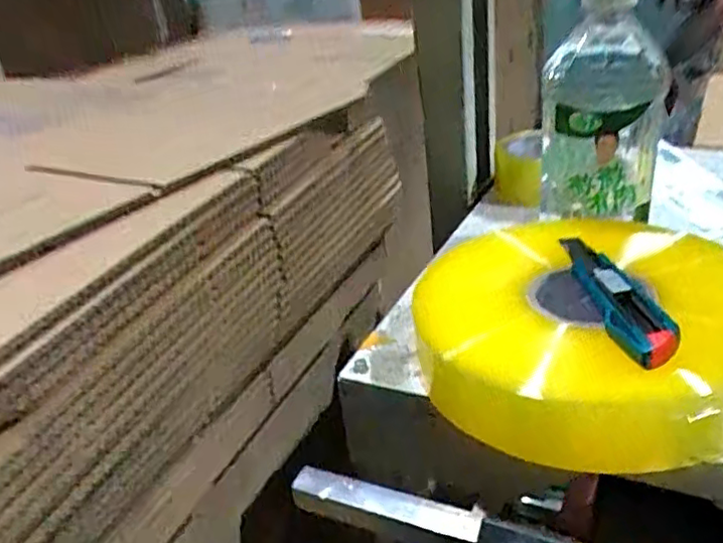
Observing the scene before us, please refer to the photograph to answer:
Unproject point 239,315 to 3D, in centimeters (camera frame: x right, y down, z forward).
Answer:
(-8.2, 3.0, 44.0)

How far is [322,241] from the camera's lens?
55.6cm

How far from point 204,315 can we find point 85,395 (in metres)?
0.098

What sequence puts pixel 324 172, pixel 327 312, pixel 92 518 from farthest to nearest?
pixel 327 312 → pixel 324 172 → pixel 92 518

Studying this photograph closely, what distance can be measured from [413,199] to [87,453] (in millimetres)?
487

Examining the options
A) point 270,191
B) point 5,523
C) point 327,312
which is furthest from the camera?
point 327,312

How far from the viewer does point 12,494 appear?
285mm

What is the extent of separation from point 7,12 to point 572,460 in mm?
627

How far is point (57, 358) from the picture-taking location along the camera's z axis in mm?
310

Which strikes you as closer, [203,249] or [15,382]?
[15,382]

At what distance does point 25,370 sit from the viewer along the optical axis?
0.956 feet

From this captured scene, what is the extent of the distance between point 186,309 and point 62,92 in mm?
483

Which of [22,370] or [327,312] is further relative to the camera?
[327,312]

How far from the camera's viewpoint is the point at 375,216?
642 millimetres

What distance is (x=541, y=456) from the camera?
0.359 metres

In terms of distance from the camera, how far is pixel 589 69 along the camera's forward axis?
477mm

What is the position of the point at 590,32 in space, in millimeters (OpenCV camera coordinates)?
(179, -186, 504)

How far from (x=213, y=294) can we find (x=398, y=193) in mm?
322

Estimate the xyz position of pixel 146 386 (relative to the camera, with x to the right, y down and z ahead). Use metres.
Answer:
(-0.116, 0.063, 0.356)

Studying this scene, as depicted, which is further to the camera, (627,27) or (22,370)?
(627,27)

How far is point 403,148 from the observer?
0.698 m

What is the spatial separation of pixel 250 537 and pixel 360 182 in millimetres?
378

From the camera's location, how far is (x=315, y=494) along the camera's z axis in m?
0.438
